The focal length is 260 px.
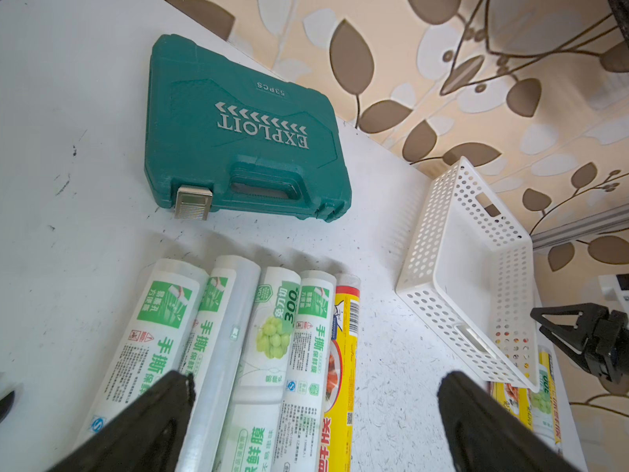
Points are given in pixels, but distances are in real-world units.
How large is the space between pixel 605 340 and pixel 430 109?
42.9cm

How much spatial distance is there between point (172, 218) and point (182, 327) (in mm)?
121

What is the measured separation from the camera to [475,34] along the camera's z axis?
39.6 centimetres

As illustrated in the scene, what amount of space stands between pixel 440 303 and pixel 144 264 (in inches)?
14.78

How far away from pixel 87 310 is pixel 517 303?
670 mm

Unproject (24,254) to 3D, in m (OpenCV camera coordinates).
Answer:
(-0.238, 0.014, 0.217)

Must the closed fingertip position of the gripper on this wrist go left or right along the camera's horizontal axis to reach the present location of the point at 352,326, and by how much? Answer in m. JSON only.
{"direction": "right", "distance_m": 0.044}

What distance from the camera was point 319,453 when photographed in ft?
0.790

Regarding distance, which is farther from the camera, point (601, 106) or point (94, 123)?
point (601, 106)

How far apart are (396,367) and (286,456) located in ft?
0.672

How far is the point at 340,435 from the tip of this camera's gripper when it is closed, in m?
0.214

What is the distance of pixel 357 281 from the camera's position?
0.337 m

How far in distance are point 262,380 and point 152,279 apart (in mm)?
125

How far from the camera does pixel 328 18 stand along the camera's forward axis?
399mm

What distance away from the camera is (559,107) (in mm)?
470

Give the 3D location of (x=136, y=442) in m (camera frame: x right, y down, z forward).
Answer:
(-0.047, 0.050, 0.069)

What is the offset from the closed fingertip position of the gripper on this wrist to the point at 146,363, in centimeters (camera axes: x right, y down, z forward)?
(-12.4, 3.7, 9.9)

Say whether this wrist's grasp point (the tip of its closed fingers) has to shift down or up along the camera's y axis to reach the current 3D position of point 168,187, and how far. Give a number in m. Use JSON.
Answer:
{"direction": "up", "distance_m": 0.093}

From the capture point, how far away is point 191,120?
276mm

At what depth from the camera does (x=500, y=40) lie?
399 mm

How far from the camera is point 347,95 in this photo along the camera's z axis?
497 mm

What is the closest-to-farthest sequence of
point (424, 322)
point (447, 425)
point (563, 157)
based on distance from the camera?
point (447, 425), point (424, 322), point (563, 157)

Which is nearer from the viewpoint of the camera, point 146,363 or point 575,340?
point 146,363

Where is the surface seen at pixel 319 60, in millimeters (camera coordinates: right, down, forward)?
(8, -282, 451)

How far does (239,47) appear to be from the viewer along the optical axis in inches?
17.52

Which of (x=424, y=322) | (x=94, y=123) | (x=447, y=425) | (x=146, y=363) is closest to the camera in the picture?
(x=447, y=425)

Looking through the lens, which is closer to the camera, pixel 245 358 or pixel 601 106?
pixel 245 358
